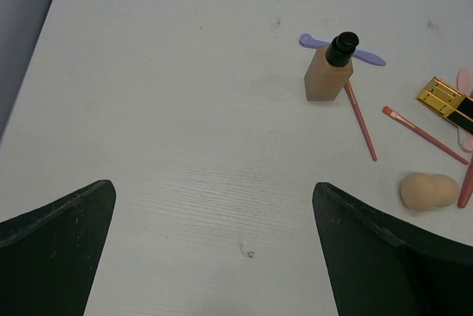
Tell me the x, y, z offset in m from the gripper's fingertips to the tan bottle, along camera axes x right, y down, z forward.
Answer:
(0.105, -0.092, 0.169)
